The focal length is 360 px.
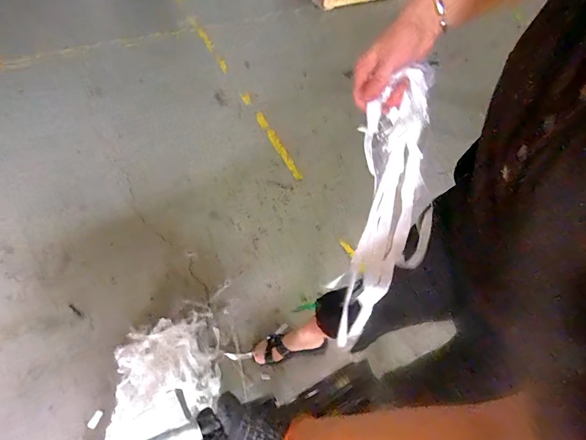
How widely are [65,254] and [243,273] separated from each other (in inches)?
26.34

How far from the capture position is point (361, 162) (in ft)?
5.500

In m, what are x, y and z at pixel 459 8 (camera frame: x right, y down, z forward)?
(0.187, -0.237, 0.406)

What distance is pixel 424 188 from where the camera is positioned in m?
0.465

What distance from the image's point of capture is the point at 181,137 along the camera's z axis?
1727 mm

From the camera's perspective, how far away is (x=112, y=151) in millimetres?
1717

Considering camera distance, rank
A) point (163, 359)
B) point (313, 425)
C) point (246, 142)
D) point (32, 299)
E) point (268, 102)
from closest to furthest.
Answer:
point (313, 425), point (163, 359), point (32, 299), point (246, 142), point (268, 102)

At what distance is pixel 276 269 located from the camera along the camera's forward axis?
1342mm

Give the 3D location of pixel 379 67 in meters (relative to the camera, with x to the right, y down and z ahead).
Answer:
(0.101, -0.178, 0.422)

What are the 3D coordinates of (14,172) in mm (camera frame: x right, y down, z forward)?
(-1202, -204, 1564)

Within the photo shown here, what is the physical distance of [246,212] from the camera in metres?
1.490

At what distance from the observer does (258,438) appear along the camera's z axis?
377 millimetres

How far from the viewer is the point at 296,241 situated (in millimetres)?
1404

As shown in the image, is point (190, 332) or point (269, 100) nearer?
point (190, 332)

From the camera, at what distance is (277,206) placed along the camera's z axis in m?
1.489

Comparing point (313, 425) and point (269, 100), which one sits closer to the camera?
point (313, 425)

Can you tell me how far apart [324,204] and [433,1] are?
1092mm

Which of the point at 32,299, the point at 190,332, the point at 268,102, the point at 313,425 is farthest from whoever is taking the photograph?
the point at 268,102

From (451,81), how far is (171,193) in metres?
1.455

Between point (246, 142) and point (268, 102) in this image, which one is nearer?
point (246, 142)

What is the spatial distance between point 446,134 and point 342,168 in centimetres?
121.6

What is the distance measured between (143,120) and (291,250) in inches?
42.67

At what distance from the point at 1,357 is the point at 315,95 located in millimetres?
1834
